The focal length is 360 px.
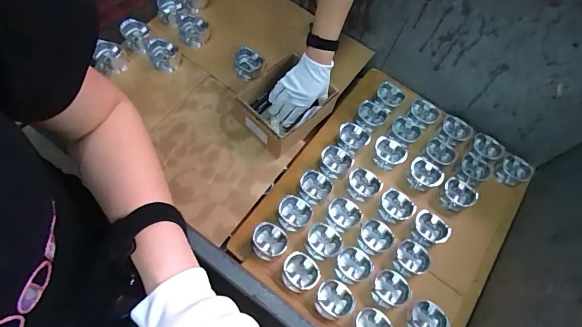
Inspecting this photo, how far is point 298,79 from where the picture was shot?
0.775 m

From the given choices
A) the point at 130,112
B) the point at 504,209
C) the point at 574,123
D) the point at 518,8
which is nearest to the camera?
the point at 130,112

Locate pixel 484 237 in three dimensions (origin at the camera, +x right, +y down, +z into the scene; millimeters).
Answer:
(458, 175, 851)

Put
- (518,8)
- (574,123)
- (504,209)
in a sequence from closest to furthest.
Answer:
(518,8) < (574,123) < (504,209)

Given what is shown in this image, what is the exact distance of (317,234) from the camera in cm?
79.7

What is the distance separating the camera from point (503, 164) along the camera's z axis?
3.005ft

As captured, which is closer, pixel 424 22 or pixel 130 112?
pixel 130 112

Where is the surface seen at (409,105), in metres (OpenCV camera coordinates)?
(0.315, -0.156, 0.954)

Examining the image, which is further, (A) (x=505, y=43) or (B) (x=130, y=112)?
(A) (x=505, y=43)

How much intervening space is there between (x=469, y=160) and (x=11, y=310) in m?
0.928

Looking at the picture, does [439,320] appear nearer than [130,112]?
No

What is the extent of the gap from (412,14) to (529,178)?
0.500 metres

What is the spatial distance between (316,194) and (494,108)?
0.500 metres

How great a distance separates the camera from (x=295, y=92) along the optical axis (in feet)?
2.578

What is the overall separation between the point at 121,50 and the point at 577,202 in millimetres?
1026

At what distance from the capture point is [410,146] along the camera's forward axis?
2.947 feet

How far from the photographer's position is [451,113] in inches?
38.46

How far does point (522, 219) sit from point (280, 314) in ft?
2.373

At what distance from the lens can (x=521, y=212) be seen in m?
0.852

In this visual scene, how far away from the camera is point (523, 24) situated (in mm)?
720

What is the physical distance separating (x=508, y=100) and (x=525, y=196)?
23.8 centimetres

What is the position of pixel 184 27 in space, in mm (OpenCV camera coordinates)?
(-273, -349, 919)

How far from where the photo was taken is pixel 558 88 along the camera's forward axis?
77.6 centimetres
